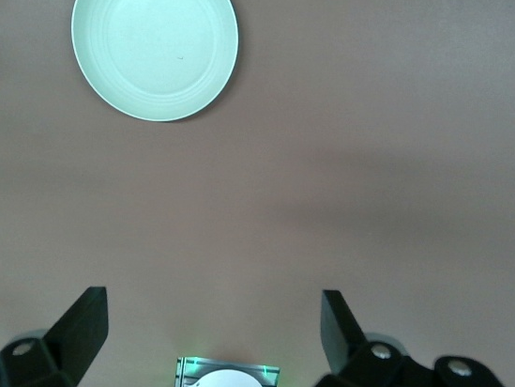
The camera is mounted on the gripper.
How much should the hand move up or down, in its own frame, to line up with the plate located at (155, 26)? In cm, please. About 20.9 cm up.
State whether the plate located at (155, 26) appears left or right of the gripper. Going by the photo, left.
Report the depth value at the plate located at (155, 26). In cm, please. It's about 50.1 cm away.
